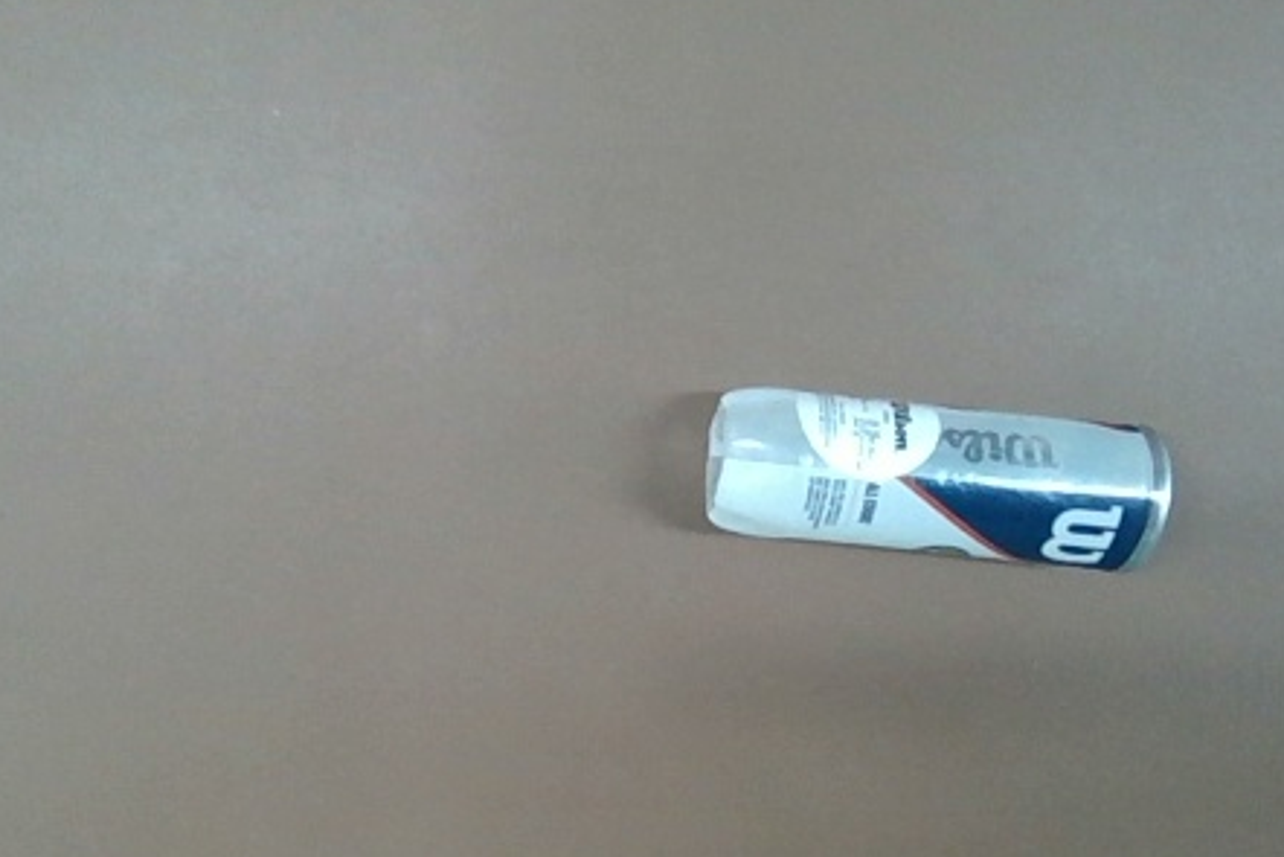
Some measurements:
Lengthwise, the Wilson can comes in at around 22cm.
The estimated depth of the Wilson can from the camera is 54cm.
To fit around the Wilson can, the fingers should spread 7cm.
